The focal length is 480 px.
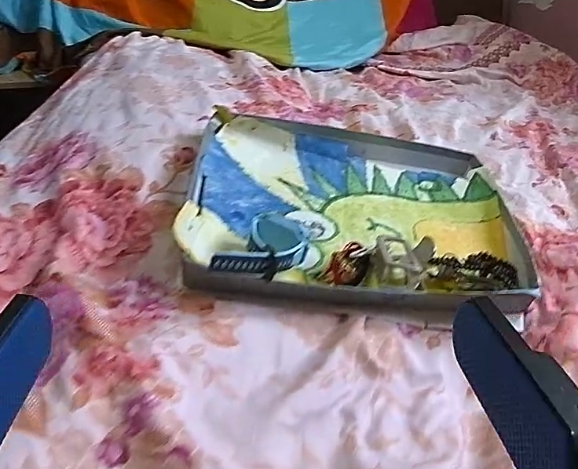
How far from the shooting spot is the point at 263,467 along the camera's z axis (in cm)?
29.0

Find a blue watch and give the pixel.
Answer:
(273, 245)

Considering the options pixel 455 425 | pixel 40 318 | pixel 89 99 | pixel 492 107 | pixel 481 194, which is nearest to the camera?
pixel 40 318

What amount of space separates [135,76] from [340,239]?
1.410 feet

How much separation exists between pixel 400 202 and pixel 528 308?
0.195 m

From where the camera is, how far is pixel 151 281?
0.419 metres

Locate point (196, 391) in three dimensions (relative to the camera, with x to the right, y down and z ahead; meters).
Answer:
(-0.064, 0.114, 0.330)

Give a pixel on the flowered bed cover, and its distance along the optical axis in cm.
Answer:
(261, 441), 30.7 cm

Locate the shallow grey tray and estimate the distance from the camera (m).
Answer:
(360, 297), 0.418 m

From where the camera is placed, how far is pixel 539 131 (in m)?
0.943

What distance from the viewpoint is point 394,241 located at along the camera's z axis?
0.514 m

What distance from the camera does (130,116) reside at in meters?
0.593

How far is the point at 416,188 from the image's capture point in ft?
1.914

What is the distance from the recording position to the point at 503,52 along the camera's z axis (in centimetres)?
143.0

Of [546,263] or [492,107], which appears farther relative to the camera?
[492,107]

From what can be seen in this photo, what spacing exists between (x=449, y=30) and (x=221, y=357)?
1507mm

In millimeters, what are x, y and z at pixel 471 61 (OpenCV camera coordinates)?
(606, -543, 1427)

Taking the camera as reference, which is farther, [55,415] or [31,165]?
[31,165]

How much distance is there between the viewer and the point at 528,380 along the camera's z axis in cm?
7.9

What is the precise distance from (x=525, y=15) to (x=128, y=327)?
204.4 centimetres
